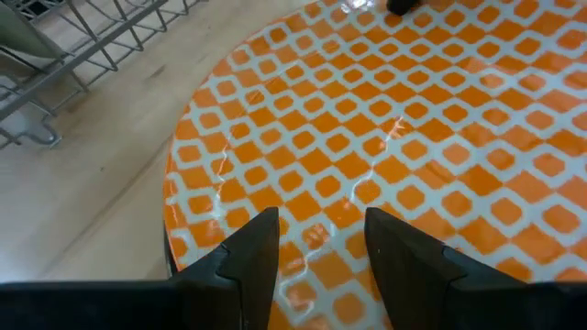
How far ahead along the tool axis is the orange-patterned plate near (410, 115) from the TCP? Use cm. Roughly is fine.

5

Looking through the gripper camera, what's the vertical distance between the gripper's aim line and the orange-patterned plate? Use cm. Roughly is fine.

3 up

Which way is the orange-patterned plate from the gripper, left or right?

right

